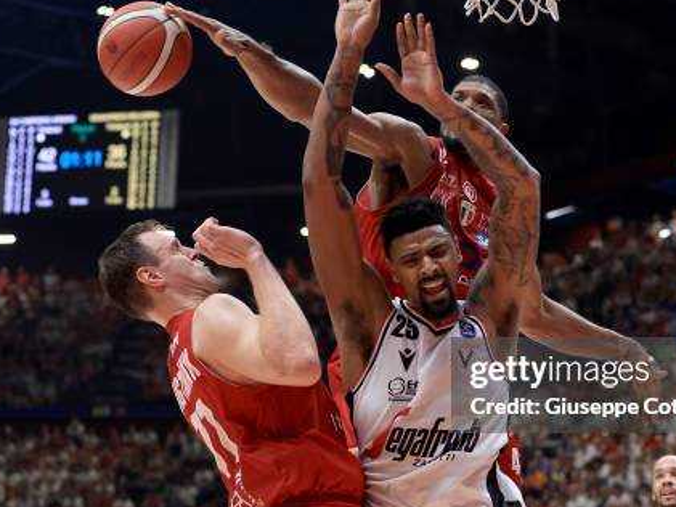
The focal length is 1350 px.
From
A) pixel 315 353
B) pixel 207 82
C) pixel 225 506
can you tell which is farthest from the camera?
pixel 207 82

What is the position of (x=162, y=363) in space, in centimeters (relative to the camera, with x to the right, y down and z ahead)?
(-269, 169, 2073)

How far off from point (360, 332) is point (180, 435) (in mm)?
16108

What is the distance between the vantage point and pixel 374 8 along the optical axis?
3.81m

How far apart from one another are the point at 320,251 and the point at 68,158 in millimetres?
12933

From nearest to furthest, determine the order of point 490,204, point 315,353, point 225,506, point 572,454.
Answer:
point 315,353, point 490,204, point 572,454, point 225,506

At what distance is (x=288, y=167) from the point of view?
839 inches

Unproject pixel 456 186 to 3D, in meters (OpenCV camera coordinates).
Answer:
(0.43, -0.24, 4.87)

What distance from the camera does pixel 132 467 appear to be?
19.2 m

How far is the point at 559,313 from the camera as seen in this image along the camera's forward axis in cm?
507

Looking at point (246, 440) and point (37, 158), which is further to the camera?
point (37, 158)

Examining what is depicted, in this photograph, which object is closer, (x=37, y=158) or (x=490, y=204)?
(x=490, y=204)

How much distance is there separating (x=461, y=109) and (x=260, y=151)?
17719 millimetres

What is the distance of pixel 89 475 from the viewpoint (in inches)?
750

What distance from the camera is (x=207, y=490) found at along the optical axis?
18.4 m

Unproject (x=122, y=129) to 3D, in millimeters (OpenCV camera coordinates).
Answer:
(-2555, -1478, 16077)

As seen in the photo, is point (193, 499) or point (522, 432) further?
point (193, 499)

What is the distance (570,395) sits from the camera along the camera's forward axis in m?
8.51

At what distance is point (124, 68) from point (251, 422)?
2033 millimetres

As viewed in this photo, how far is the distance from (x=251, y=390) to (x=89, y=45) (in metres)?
16.3

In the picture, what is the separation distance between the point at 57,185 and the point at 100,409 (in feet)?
16.4

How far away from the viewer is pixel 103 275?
400cm

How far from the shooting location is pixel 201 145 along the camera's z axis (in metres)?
21.7
